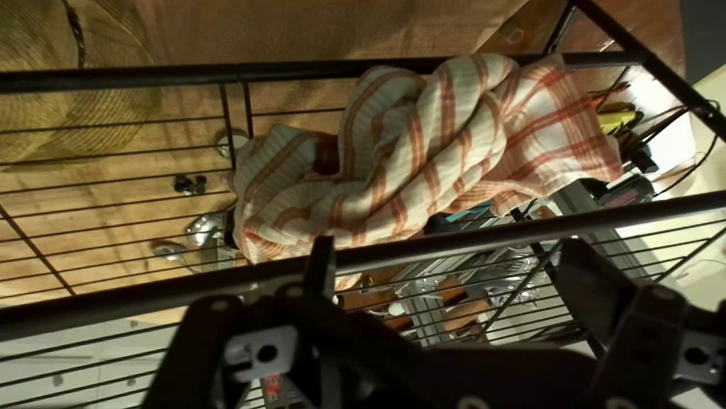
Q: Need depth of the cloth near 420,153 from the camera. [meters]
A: Around 0.27 meters.
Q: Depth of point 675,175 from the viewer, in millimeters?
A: 933 millimeters, roughly.
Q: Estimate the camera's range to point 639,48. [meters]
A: 0.38 meters, roughly.
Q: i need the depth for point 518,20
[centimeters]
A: It's roughly 50 centimeters from the lens.
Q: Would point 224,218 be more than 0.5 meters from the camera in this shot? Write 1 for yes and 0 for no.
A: 1
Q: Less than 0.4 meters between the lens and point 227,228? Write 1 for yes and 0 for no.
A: 0
